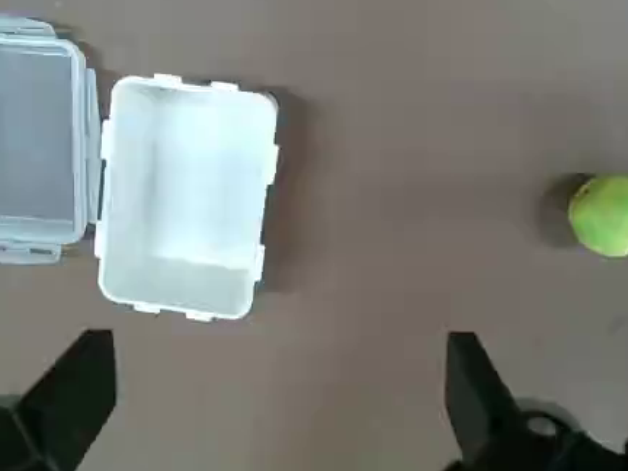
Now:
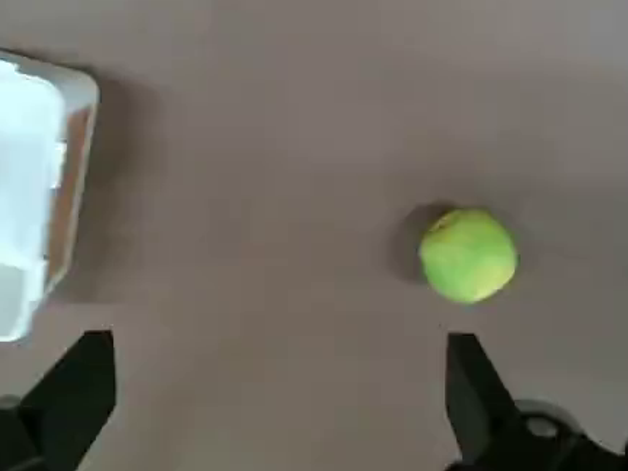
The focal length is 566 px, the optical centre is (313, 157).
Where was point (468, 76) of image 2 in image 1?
[594, 57]
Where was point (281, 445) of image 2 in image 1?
hidden
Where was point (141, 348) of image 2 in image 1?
[324, 328]
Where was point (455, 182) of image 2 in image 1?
[591, 152]
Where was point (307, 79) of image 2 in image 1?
[453, 76]
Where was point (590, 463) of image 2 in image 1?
on the gripper
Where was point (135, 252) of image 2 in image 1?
[315, 242]
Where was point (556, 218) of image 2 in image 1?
out of view
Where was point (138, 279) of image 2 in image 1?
[319, 267]
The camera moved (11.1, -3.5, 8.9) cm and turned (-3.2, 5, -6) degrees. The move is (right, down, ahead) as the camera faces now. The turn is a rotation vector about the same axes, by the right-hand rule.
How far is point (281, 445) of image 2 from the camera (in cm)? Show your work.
Same point in image 1: hidden, so can't triangulate
Depth by eye ≈ 60.5 cm
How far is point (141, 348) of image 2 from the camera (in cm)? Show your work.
Same point in image 1: (324, 328)
Lens distortion: small
Corrected for the turn = (324, 328) rotated by (3.2, -5, 6) degrees = (259, 292)
Parallax in x = 259 - 141 = 118 px
Pixels from centre = 259 - 313 = -54 px
Depth = (focal length * move right - pixels from centre * move ahead) / parallax = (566 * 11.1 - (-54) * 8.9) / 118 = (6282.6 - (-480.6)) / 118 = 6763.2 / 118 = 57.3 cm
